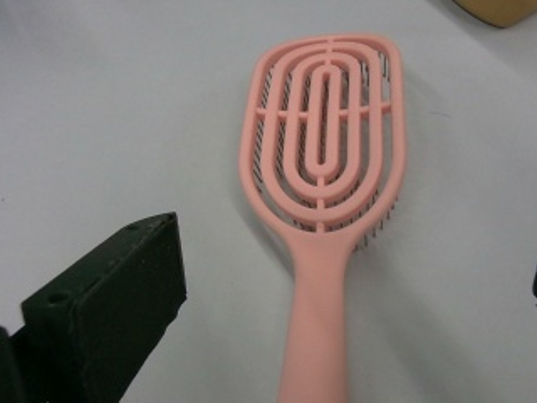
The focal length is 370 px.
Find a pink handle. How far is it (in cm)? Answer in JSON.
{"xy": [314, 375], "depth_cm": 12.8}
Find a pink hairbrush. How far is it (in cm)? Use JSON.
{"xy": [324, 146], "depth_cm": 16.4}
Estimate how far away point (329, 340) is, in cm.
13.3
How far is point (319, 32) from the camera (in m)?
0.233
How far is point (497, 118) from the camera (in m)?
0.202
